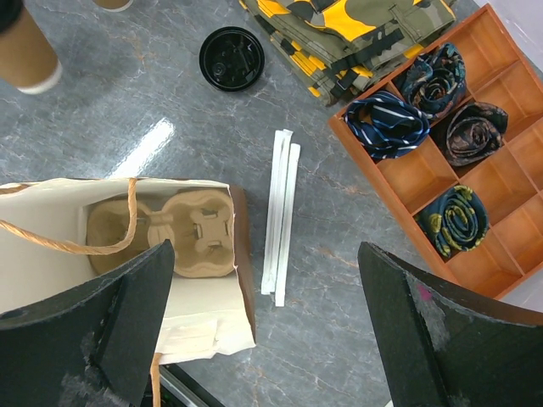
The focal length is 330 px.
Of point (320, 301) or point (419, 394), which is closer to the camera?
point (419, 394)

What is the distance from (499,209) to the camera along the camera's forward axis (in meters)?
0.486

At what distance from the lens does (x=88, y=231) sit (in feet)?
1.449

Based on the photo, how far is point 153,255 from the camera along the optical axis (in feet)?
0.410

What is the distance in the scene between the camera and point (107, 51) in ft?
1.540

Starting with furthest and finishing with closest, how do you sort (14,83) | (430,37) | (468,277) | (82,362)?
(468,277)
(430,37)
(14,83)
(82,362)

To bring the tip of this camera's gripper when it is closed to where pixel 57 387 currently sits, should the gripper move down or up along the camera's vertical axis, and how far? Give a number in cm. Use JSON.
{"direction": "down", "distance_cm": 1.8}

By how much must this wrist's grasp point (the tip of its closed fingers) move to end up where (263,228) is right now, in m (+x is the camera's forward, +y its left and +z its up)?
(0.341, 0.008, -0.015)

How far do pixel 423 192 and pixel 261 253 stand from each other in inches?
10.14

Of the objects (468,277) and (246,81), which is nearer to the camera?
(246,81)

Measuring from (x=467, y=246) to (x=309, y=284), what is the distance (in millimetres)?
224

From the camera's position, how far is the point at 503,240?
0.497 m

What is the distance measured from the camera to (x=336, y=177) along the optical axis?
1.616 feet

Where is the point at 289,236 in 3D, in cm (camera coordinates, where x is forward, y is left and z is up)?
(49.2, -2.9, -4.8)

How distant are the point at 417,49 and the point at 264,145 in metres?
0.252

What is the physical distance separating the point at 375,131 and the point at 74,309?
0.435m

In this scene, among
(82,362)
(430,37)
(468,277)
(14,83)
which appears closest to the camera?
(82,362)

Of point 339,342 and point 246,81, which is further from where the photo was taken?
point 339,342

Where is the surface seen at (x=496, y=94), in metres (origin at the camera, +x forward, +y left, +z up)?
(0.475, -0.328, 0.159)

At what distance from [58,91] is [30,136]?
0.076 metres

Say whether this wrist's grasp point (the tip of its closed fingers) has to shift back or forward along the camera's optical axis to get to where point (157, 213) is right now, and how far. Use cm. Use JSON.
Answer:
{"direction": "forward", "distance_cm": 26.5}

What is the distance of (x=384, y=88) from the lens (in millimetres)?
453

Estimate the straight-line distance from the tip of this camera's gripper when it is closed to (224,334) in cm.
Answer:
12.1

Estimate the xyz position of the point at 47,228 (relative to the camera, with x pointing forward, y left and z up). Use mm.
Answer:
(338, 229, -25)

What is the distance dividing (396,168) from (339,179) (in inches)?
3.39

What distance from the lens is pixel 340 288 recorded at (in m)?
0.500

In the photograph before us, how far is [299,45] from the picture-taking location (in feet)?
1.480
